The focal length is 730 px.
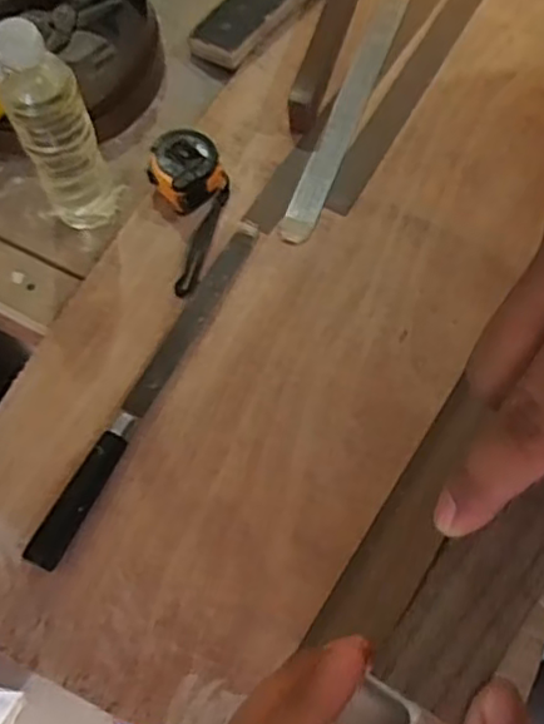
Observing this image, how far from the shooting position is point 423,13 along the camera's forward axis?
0.782m

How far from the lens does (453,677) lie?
0.203m

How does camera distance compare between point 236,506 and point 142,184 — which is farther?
point 142,184

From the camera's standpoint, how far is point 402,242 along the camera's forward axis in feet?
2.106

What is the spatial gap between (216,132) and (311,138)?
8.9 centimetres

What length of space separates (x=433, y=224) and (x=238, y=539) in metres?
0.319

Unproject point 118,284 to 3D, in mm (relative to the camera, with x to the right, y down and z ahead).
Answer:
(-127, -63, 638)

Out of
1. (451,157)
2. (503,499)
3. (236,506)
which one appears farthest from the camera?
(451,157)

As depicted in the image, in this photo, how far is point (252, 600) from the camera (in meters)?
0.523

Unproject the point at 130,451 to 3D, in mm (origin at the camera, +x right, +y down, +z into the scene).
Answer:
(-106, 70, 569)

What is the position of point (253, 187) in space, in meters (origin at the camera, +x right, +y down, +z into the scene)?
(-0.014, -0.155, 0.674)

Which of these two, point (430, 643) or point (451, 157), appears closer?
point (430, 643)

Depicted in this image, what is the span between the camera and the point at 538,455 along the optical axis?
183 millimetres

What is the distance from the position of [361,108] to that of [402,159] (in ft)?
0.252

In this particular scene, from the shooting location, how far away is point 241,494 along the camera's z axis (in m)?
0.558

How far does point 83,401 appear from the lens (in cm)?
58.6

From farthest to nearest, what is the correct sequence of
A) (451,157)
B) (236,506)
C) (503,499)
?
(451,157) > (236,506) > (503,499)

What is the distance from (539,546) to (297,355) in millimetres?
407

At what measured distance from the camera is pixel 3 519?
55.7 cm

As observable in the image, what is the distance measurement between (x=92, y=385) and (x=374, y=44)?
0.440m

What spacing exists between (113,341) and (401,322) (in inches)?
9.34

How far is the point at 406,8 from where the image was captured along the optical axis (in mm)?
774

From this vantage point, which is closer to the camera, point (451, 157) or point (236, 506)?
point (236, 506)
